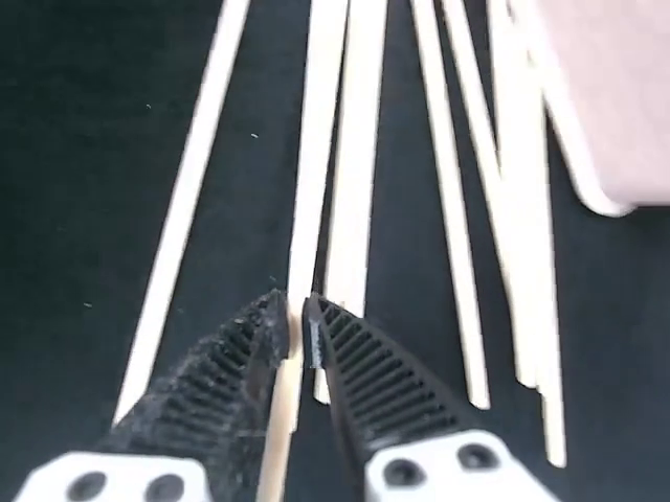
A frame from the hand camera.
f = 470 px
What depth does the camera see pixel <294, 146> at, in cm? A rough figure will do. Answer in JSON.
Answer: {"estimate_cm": 16}
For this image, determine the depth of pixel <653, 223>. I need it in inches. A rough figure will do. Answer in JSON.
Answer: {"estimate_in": 8}
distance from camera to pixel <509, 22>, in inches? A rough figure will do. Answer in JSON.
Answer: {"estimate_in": 7}
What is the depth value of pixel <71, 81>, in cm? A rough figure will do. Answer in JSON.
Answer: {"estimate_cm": 14}
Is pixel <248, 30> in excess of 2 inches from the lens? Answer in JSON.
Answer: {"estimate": true}
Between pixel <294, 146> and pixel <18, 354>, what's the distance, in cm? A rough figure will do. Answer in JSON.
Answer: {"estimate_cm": 11}
